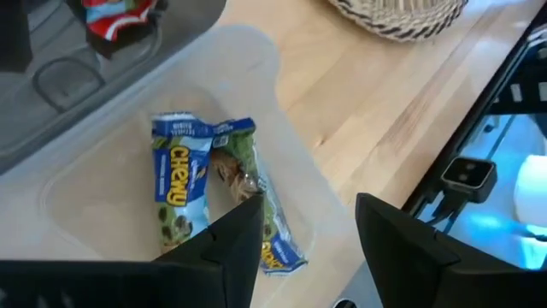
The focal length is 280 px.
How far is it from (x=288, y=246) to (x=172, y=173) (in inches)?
3.57

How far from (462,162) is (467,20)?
199mm

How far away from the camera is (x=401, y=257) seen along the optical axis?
0.07 meters

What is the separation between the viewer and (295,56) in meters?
0.24

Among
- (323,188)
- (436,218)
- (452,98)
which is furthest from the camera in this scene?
(452,98)

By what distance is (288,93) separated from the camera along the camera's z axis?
9.41 inches

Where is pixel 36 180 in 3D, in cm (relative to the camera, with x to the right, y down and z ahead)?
(-12.8, 1.3, 14.6)

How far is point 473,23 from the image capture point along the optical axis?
14.80 inches

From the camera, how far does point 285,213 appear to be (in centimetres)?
24.7

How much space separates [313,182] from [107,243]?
0.17m

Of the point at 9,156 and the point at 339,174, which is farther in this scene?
the point at 339,174

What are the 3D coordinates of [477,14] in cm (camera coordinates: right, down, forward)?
(27.8, -19.7, 37.7)

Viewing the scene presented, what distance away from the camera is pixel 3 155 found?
137 millimetres

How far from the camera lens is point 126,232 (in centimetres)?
17.4

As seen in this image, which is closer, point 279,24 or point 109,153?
point 109,153

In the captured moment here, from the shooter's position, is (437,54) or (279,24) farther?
(437,54)

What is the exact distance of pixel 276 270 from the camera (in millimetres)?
189

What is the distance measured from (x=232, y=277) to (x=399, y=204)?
320mm

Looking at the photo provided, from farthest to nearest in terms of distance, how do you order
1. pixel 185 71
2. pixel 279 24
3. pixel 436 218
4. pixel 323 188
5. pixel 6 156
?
pixel 436 218, pixel 323 188, pixel 279 24, pixel 185 71, pixel 6 156

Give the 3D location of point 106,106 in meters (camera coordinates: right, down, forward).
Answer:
(-0.099, -0.029, 0.161)

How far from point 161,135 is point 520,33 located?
0.61m

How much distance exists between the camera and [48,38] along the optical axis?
0.467 feet

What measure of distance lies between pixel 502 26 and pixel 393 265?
52.9 cm
